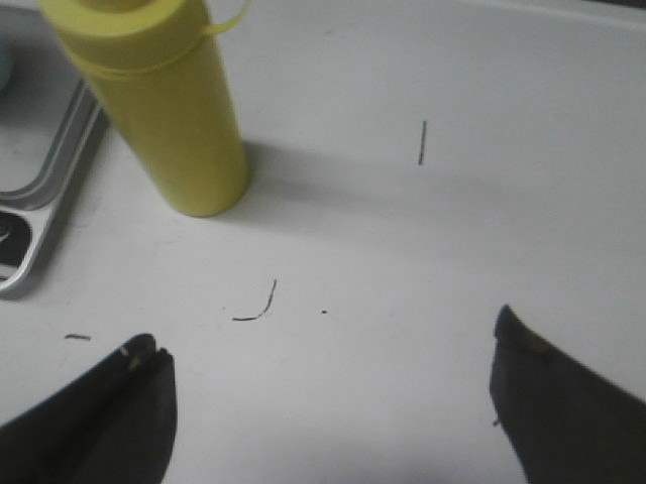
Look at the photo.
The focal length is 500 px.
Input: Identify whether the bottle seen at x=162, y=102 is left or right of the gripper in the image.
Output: left
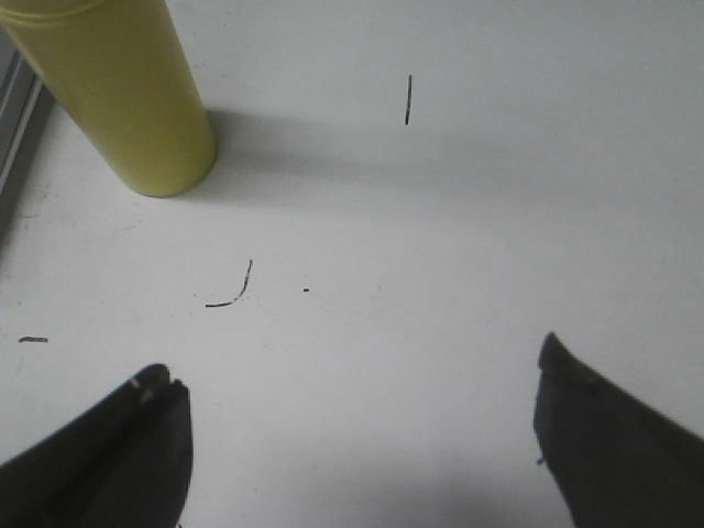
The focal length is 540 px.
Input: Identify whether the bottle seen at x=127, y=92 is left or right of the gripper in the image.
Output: left
